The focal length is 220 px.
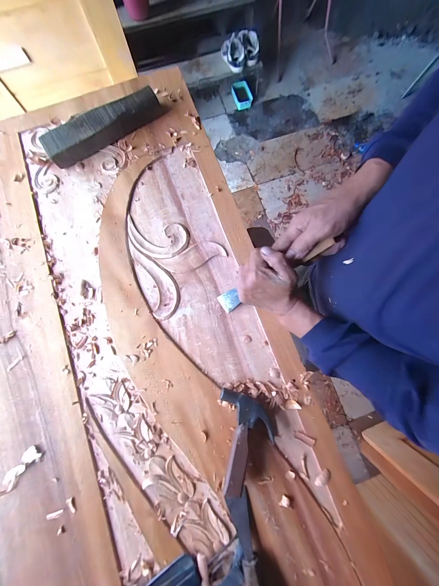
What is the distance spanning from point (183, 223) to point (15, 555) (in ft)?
2.056

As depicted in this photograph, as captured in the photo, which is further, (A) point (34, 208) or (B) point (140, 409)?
(A) point (34, 208)

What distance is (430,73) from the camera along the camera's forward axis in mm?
1418

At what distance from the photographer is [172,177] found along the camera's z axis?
0.487m

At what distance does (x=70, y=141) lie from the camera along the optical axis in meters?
0.454

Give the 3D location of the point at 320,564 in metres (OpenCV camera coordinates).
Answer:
(0.163, 0.437, 0.358)

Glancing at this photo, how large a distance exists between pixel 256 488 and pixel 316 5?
2600mm

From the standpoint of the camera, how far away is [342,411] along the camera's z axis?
1.211 metres

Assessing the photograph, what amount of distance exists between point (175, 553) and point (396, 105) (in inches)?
95.45

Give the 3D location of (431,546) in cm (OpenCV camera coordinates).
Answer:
(75.5, 89.9, 78.8)

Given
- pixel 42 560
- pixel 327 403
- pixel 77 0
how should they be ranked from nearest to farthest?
pixel 42 560, pixel 77 0, pixel 327 403

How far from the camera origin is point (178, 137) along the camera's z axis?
49.8 centimetres

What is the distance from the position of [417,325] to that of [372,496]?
1276 mm

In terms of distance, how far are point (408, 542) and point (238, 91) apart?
2.494 meters

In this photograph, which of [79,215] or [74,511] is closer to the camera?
[74,511]

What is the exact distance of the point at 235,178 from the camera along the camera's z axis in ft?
4.874

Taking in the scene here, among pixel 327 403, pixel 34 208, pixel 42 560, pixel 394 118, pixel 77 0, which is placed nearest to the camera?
pixel 42 560

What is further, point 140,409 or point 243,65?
point 243,65

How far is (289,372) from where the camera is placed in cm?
41.0

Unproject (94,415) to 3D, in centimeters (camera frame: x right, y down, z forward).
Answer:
(-22.7, 22.3, 40.3)

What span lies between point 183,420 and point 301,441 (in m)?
0.209

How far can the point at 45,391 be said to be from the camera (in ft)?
1.323

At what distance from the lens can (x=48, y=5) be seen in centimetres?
76.6
